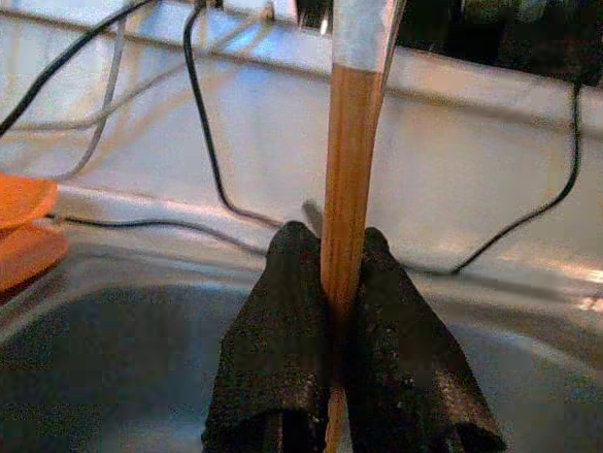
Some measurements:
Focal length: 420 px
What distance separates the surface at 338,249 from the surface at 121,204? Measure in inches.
17
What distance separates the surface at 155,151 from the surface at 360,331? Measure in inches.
16
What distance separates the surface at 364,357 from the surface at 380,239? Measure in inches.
1
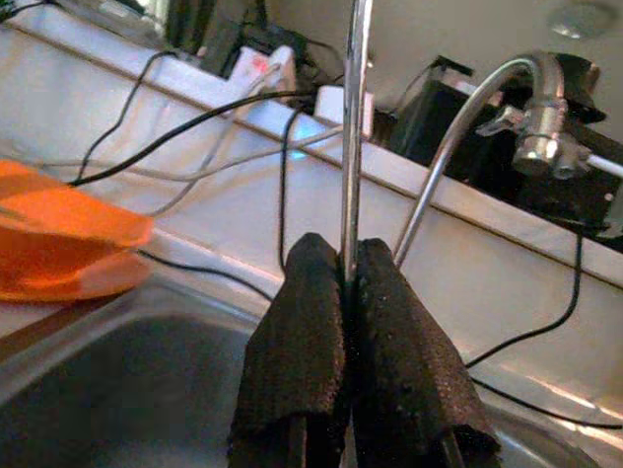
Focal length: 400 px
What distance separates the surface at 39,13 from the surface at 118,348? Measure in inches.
16
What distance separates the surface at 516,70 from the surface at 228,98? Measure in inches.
12
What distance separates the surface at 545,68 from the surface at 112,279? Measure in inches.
15
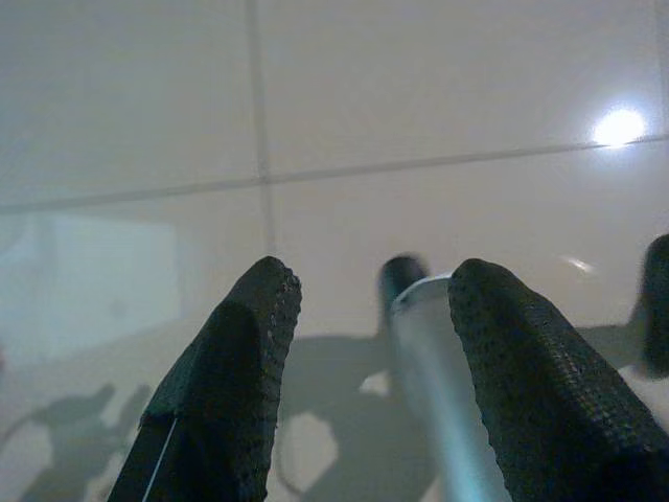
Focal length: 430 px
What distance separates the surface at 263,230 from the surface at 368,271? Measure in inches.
7
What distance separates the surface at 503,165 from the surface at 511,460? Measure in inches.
24
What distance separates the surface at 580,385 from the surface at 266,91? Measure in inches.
27
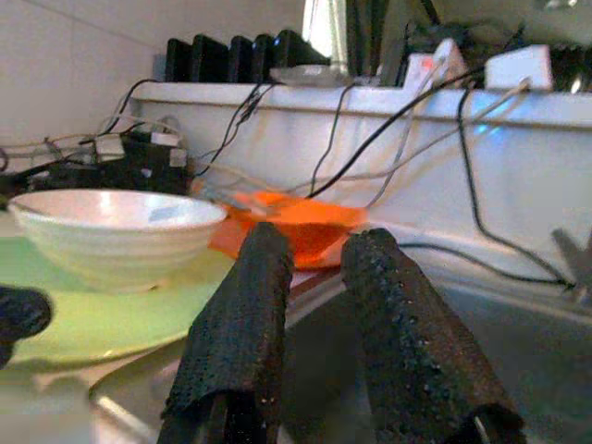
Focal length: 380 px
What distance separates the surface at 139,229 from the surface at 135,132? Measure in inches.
23
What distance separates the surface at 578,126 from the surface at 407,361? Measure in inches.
20
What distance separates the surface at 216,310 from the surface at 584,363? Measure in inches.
19
